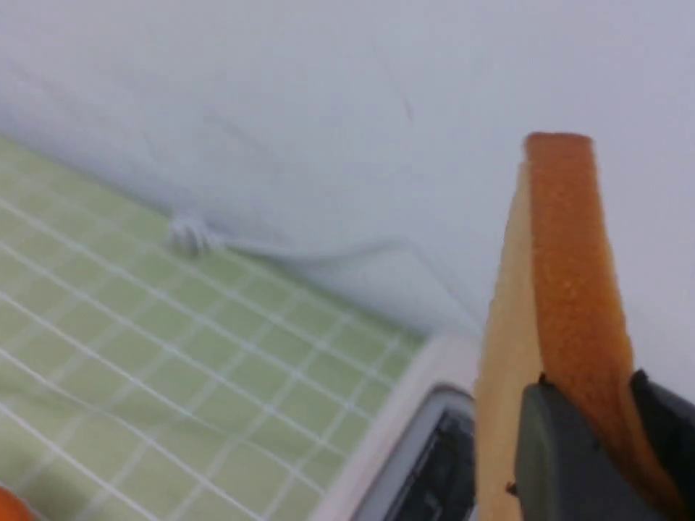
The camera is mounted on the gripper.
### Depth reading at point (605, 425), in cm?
About 9.8 cm.

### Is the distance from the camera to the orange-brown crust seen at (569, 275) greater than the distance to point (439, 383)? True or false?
False.

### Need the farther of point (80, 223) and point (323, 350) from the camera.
Point (80, 223).

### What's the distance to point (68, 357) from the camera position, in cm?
About 52.9 cm.

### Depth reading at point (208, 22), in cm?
About 51.5 cm.

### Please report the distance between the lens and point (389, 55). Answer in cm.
About 45.8 cm.

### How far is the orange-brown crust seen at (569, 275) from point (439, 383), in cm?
About 21.9 cm.

